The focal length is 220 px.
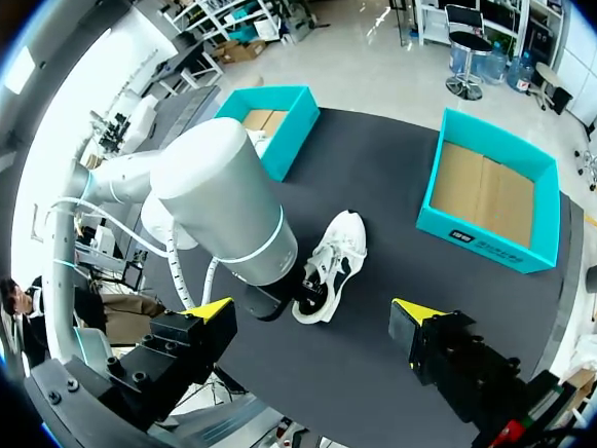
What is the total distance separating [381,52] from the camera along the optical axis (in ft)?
5.693

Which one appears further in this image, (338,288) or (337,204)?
(337,204)

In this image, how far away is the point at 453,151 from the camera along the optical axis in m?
0.484

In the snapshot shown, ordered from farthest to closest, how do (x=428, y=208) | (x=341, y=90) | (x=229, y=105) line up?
(x=341, y=90)
(x=229, y=105)
(x=428, y=208)

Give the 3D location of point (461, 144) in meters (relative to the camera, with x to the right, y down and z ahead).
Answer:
(0.472, -0.236, 0.466)

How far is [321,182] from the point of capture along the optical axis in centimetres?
62.4

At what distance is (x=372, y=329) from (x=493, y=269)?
35.3 centimetres

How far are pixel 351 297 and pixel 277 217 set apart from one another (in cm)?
36.8

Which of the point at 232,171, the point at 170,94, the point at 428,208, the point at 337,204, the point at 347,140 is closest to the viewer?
the point at 232,171

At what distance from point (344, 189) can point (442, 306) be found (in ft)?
1.339

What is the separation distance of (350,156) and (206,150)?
1.769 feet

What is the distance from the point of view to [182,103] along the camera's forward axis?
1306mm

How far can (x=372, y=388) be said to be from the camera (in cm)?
40.6

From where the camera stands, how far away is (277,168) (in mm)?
632

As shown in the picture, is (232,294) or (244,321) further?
(232,294)

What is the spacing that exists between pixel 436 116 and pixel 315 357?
181.9 centimetres

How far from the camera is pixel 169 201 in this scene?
145 millimetres

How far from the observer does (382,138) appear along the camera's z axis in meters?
0.587

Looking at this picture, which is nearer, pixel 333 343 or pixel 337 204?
pixel 333 343

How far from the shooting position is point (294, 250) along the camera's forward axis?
0.276m

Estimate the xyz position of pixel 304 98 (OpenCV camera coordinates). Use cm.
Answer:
(1.3, -39.6, 59.8)

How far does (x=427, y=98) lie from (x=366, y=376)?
2.004 m

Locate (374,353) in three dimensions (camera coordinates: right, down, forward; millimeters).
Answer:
(181, 320, 436)
